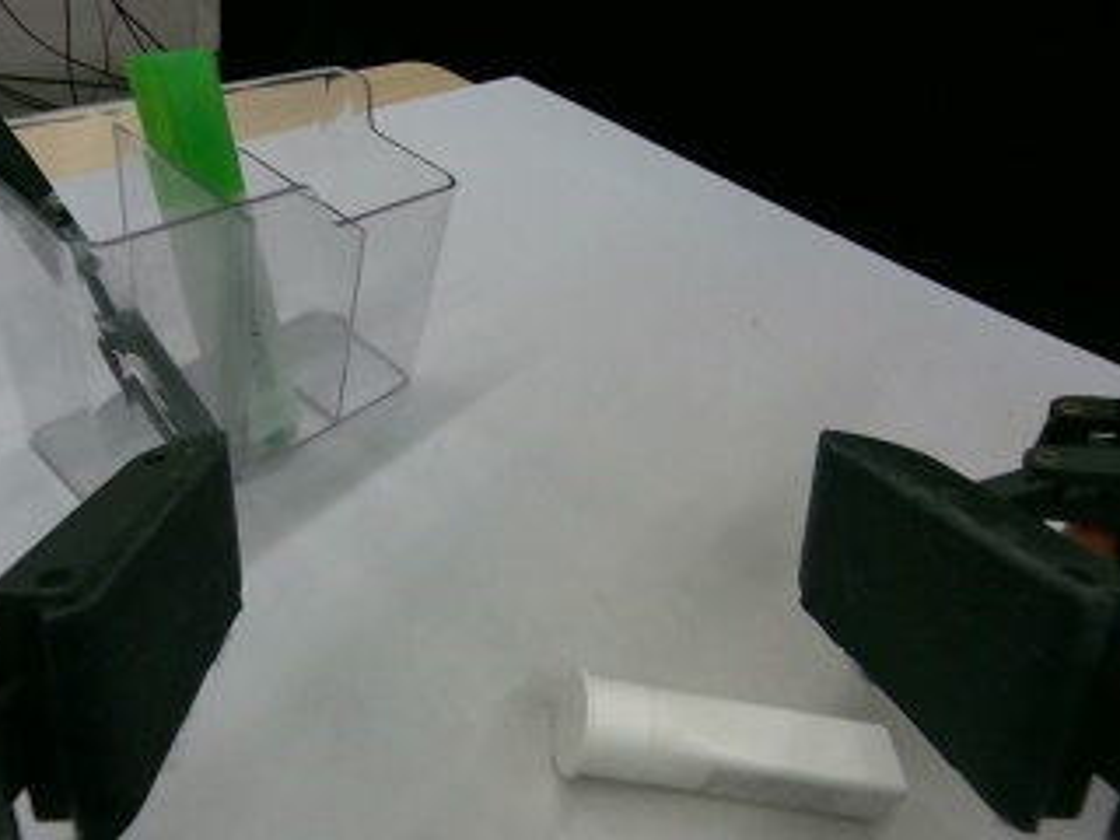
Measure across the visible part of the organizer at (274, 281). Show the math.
True size ≈ 13.4 cm
Edges: (6, 342), (446, 226)
Apparent size = √((446 - 6)² + (342 - 226)²) = 455 px
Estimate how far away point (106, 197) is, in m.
0.216
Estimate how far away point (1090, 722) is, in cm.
6.5
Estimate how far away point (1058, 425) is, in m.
0.211
